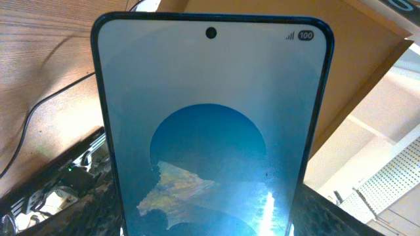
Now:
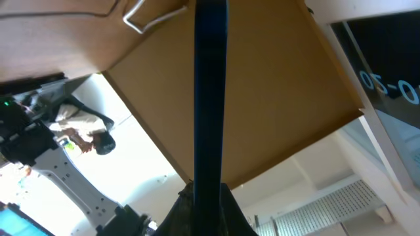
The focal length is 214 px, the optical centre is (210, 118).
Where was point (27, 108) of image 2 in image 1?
[87, 167]
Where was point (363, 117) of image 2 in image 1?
[415, 45]
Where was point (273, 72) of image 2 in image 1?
hidden
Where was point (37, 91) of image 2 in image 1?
[89, 150]
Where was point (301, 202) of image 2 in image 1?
[382, 162]
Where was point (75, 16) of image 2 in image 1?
[90, 77]
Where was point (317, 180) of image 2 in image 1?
[390, 132]
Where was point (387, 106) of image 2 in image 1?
out of view
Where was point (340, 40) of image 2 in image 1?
out of view
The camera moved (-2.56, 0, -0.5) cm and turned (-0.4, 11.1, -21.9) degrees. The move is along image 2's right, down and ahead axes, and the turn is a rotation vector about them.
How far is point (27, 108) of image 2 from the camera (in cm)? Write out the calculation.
Same point in image 1: (87, 167)
Lens distortion: small
Without the rotation = (87, 167) rotated by (0.4, -11.1, 21.9) degrees = (14, 107)
Shift in x = 14 - 27 = -13 px
Pixels from centre = 14 - 210 = -196 px
Depth = (focal length * move right - pixels from centre * move ahead) / shift = (214 * (-2.56) - (-196) * (-0.5)) / (-13) = (-547.84 - 98) / (-13) = -645.84 / (-13) = 49.7 cm
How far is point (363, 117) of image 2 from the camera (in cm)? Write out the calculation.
Same point in image 1: (415, 45)
Lens distortion: small
Without the rotation = (415, 45) rotated by (0.4, -11.1, 21.9) degrees = (358, 117)
Shift in x = 358 - 363 = -5 px, too small to triangulate
Depth: about 92.9 cm
